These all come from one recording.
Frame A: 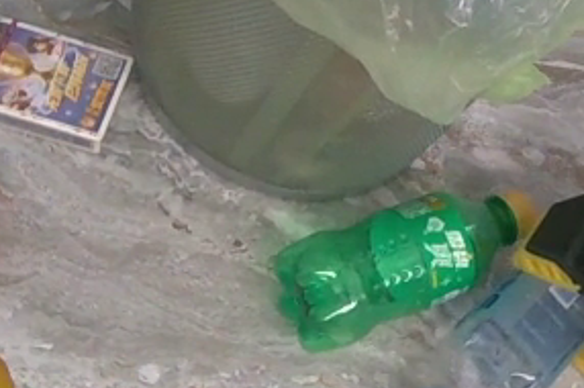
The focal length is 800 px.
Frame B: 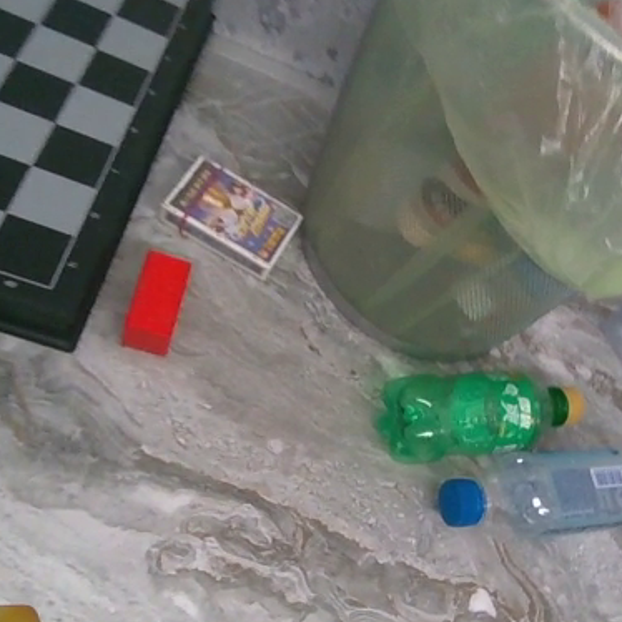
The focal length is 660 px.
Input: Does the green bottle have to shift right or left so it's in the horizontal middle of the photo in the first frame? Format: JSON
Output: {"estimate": "left"}
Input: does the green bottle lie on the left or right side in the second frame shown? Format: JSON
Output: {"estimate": "right"}
